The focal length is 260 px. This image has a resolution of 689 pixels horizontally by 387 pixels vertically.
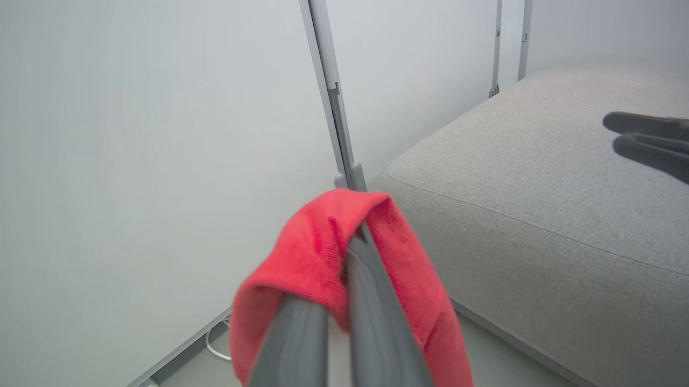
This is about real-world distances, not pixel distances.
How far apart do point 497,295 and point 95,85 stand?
72.9cm

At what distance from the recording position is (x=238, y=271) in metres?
0.658

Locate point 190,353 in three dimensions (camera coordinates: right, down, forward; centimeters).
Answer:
(-39.4, 43.1, 64.9)

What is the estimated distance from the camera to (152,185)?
0.487 meters

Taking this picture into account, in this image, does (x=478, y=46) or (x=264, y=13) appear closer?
(x=264, y=13)

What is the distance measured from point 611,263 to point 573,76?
0.763 metres

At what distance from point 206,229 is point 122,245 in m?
0.151

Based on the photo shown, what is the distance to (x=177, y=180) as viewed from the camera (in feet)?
1.689

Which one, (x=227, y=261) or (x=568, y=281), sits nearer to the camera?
(x=568, y=281)

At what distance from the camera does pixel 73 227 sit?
0.421 m

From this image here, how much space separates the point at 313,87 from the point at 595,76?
0.818 m

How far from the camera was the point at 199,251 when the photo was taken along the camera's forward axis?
58.0 centimetres

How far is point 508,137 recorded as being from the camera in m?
0.524

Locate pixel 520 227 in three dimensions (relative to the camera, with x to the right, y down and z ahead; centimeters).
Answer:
(24.9, 6.0, 37.0)

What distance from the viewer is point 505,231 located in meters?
0.382

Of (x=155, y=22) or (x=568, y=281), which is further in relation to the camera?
(x=155, y=22)

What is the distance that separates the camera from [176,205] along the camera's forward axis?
526 mm
